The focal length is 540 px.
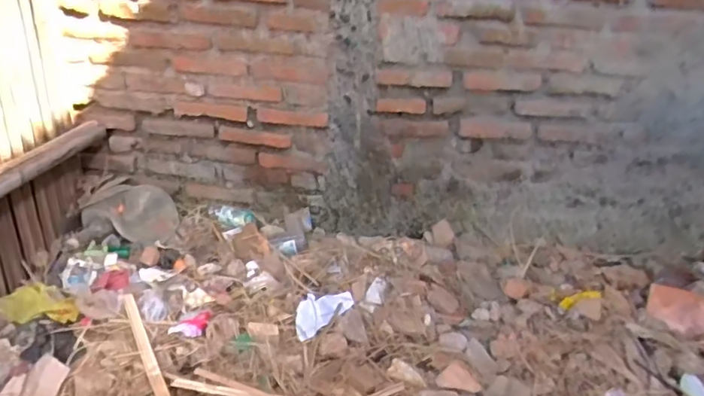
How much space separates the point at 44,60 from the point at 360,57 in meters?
0.802

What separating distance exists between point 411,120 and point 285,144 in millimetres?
370

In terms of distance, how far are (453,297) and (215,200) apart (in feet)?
2.499

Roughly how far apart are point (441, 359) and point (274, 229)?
0.629 metres

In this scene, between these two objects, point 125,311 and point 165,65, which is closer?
point 125,311

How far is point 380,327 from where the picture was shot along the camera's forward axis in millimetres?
1289

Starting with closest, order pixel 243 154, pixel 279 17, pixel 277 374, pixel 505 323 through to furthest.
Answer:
pixel 277 374 → pixel 505 323 → pixel 279 17 → pixel 243 154

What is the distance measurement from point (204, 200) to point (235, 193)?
0.337 feet

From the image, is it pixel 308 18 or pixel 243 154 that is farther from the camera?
pixel 243 154

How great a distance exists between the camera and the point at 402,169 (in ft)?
5.197

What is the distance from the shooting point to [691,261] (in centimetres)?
169.9

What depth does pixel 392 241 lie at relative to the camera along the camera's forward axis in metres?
1.576

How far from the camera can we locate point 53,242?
1.396 meters

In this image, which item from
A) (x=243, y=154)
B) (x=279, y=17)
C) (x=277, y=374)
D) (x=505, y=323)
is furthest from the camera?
(x=243, y=154)

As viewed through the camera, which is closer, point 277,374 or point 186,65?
point 277,374

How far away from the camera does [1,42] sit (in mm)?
1182

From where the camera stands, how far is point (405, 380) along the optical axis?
1113 millimetres

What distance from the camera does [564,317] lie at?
1.359m

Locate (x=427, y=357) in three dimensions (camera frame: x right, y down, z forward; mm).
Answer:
(167, 352, 1186)

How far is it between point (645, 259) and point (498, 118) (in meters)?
0.657

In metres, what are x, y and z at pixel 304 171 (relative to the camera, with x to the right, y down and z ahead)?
(-0.138, -0.078, 1.566)

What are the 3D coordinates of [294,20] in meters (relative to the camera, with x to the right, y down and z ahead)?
(-0.152, -0.468, 1.415)

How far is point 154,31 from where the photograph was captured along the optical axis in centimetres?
146.1
